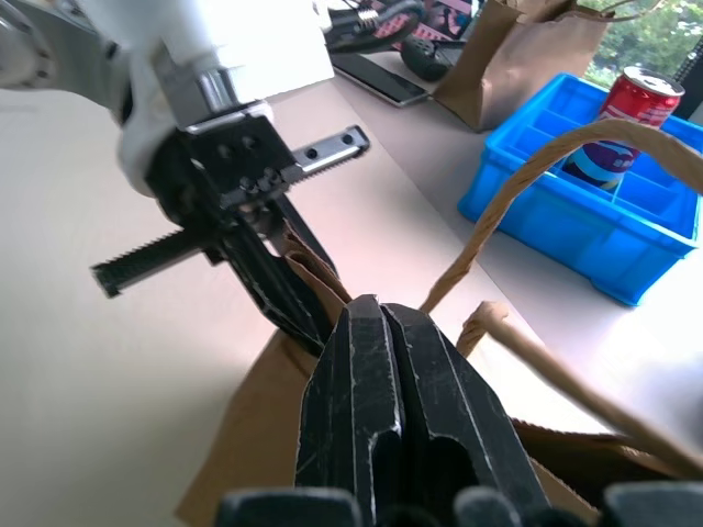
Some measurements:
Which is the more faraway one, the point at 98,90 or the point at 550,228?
the point at 550,228
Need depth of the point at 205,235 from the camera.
16.4cm
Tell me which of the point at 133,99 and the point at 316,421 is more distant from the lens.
the point at 133,99
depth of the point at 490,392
6.7cm
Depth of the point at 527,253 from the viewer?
41.5cm
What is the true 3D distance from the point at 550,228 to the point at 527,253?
3.1cm
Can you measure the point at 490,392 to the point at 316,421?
2.7cm
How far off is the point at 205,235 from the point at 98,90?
8.7cm
